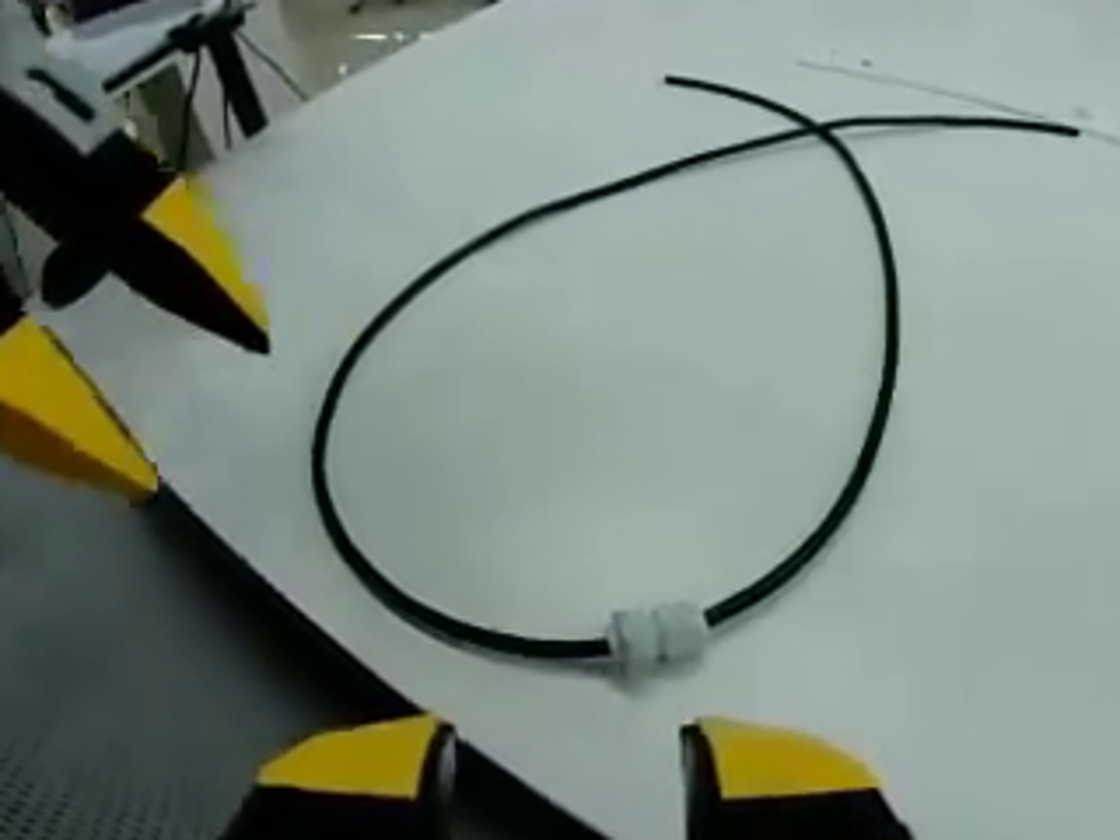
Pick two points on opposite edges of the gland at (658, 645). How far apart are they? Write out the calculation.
Physical size ≈ 3.1 cm
Endpoints: (610, 645), (705, 645)
Apparent size = 705 - 610 = 95 px
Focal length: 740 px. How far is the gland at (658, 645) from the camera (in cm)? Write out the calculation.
Distance from the camera = focal length · physical size / apparent size = 740 · 3.1 / 95 = 24.1 cm
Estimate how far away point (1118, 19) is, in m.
0.64
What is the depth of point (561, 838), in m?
0.20
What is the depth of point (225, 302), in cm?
16.6
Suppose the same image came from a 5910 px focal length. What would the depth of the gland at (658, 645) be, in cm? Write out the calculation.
Distance from the camera = focal length · physical size / apparent size = 5910 · 3.1 / 95 = 192.9 cm
